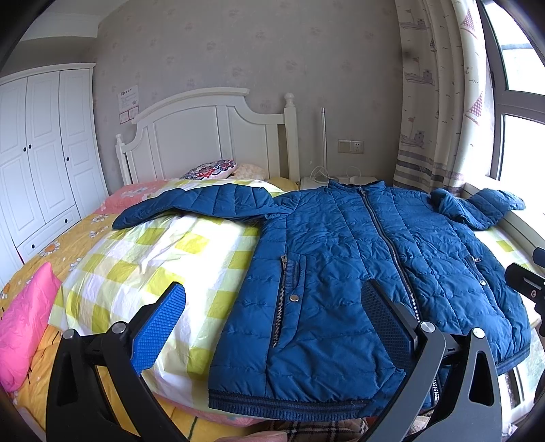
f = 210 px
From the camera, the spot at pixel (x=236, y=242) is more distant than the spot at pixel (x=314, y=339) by 221 mm.
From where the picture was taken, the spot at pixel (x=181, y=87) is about 1175 mm away.
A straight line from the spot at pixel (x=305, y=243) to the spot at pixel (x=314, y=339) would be 207 mm long.
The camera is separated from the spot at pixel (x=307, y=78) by 1055 mm.
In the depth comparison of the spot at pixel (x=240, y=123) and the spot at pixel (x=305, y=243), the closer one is the spot at pixel (x=305, y=243).
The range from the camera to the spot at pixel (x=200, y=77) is 1130 mm.
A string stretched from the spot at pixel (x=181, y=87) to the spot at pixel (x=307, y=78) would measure 903 mm.
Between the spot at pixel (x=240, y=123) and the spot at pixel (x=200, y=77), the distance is 496 mm.
